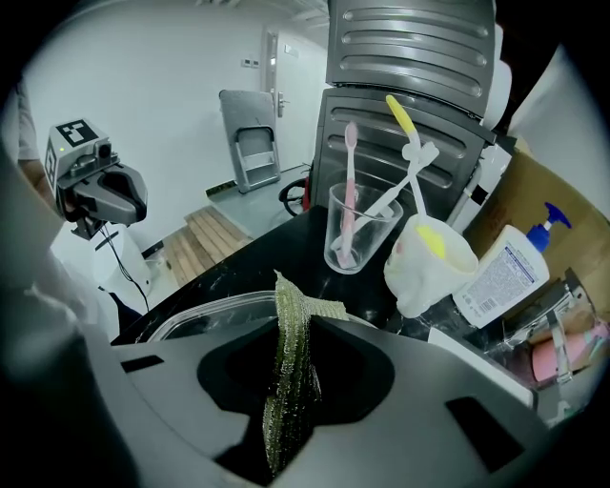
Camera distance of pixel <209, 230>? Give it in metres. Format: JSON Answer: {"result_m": 1.221}
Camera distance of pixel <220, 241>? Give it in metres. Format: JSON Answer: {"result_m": 1.126}
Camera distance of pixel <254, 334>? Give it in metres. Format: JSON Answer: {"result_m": 0.070}
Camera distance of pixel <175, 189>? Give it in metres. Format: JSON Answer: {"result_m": 1.169}
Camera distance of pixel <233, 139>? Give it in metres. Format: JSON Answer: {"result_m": 1.184}
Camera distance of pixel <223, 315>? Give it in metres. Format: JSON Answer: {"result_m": 0.136}
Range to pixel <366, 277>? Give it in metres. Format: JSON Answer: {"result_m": 0.192}
